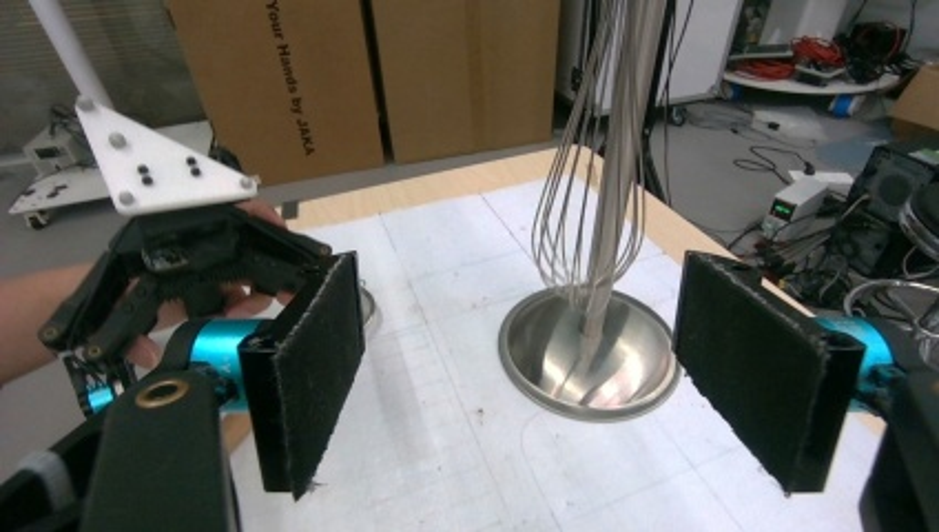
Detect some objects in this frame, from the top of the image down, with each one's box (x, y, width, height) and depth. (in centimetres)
- brown cardboard box: [168, 0, 215, 184], 173.8 cm
- brown cardboard box: [370, 0, 190, 162], 189.3 cm
- metal whisk: [501, 0, 177, 419], 38.9 cm
- red cable coil: [791, 38, 53, 28], 222.1 cm
- red cable coil: [735, 60, 60, 20], 231.6 cm
- black electronic device: [848, 137, 91, 85], 123.8 cm
- white power adapter: [762, 177, 66, 65], 141.6 cm
- black electronic device: [828, 208, 100, 71], 133.1 cm
- stainless steel bowl: [359, 284, 20, 53], 44.4 cm
- stainless steel bowl: [498, 290, 182, 131], 37.1 cm

